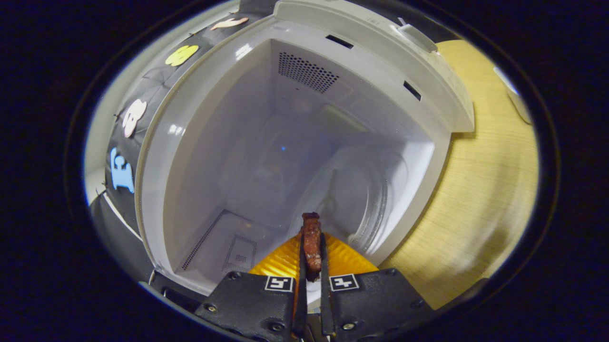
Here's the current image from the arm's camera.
What is the true 3D distance from the spot at pixel (302,261) to the spot at pixel (310,270) (centimetres)? A rough figure will do. Digits only.
Answer: 1
What is the true 3D distance from the spot at pixel (347,273) to the spot at pixel (289,257) (centimetres)? A rough figure will do. Digits only.
Answer: 4
What is the true 3D distance from the food at (311,247) to the spot at pixel (296,240) (centimetres)? A rough figure will do. Digits only.
Answer: 2
What is the true 3D distance from the spot at pixel (300,240) to the spot at pixel (290,270) (centimetres)? A rough figure will do. Digits only.
Answer: 4
